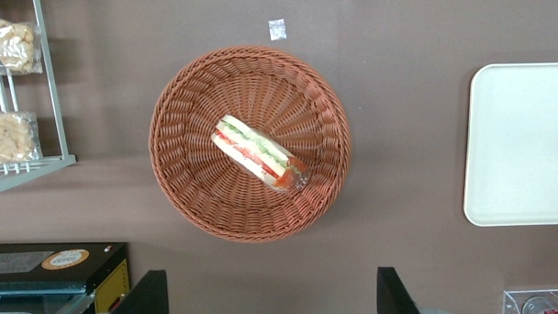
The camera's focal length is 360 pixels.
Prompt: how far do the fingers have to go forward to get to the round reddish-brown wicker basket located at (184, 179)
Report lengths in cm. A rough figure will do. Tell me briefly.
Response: About 39 cm.

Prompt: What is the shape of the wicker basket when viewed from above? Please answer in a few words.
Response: Round

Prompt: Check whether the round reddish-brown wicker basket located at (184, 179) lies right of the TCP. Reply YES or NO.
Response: NO

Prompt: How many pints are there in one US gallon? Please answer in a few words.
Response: 8 pints

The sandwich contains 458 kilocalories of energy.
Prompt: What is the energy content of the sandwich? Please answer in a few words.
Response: 458 kilocalories

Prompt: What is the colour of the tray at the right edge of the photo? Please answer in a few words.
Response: White

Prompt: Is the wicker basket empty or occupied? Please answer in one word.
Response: Occupied

